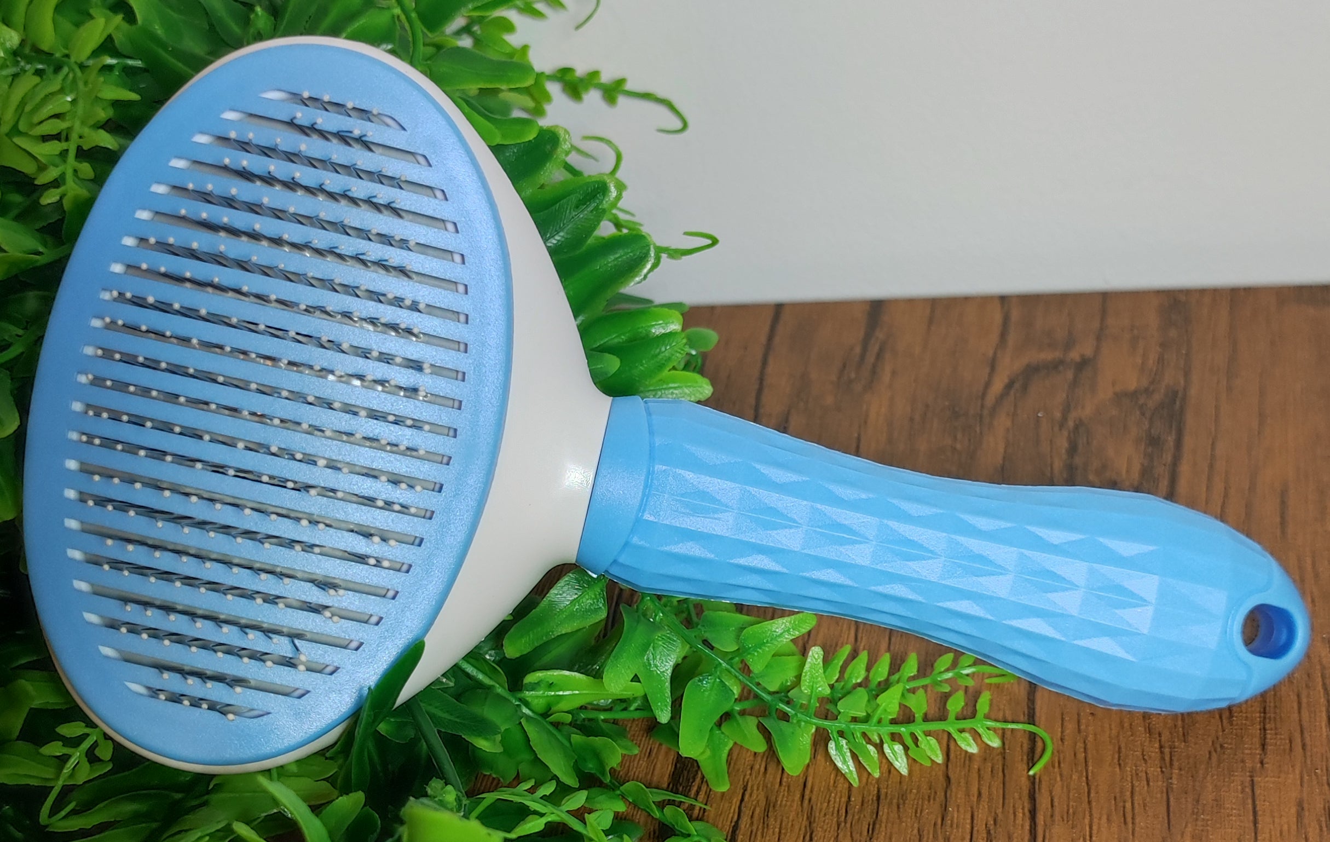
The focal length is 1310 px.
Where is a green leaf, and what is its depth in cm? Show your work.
Pixel: (375, 714)
Opposite edges: (367, 786), (379, 679)
Size in pixels = sqrt((379 - 367)^2 + (786 - 679)^2) = 108 px
Actual size ≈ 1.6 cm
Distance = focal length * actual size / size in pixels = 1310 * 1.6 / 108 = 19.4 cm
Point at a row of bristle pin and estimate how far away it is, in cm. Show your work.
Pixel: (258, 391)
Opposite edges: (91, 351), (455, 431)
Size in pixels = sqrt((455 - 91)^2 + (431 - 351)^2) = 373 px
Actual size ≈ 5.6 cm
Distance = focal length * actual size / size in pixels = 1310 * 5.6 / 373 = 19.7 cm
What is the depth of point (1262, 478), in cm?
25.2
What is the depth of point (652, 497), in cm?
21.6
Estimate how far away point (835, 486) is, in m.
0.219
